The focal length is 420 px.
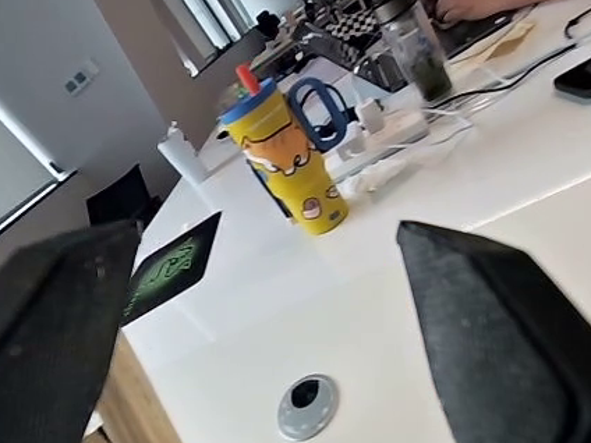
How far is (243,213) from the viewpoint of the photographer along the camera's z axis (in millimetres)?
855

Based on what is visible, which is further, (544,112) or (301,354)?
(544,112)

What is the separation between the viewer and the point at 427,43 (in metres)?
0.684

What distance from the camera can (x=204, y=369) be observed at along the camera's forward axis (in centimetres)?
49.3

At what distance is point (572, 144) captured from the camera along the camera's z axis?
44.7 cm

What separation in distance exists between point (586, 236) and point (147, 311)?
646 millimetres

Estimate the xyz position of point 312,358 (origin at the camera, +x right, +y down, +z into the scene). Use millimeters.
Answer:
(16, 131, 406)

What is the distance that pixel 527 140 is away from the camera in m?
0.498

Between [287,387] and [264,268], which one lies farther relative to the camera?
[264,268]

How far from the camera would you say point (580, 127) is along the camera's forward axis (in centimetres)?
46.0

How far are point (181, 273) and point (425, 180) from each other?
1.545 feet

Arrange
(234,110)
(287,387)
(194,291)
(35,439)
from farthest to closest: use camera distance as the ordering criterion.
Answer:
(194,291) → (234,110) → (287,387) → (35,439)

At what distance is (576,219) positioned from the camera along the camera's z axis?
36.8 cm

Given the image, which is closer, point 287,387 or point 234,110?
point 287,387

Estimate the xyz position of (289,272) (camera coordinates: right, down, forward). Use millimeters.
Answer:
(-9, 68, 564)

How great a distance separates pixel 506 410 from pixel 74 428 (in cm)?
7.1

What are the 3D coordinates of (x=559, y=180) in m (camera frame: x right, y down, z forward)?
(0.242, -0.038, 0.416)

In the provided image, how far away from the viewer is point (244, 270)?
25.32 inches

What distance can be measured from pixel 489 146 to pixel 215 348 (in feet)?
1.350

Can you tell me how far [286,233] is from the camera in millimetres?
666

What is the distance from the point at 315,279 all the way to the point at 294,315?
59mm

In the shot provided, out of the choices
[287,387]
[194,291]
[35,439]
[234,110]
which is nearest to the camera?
[35,439]
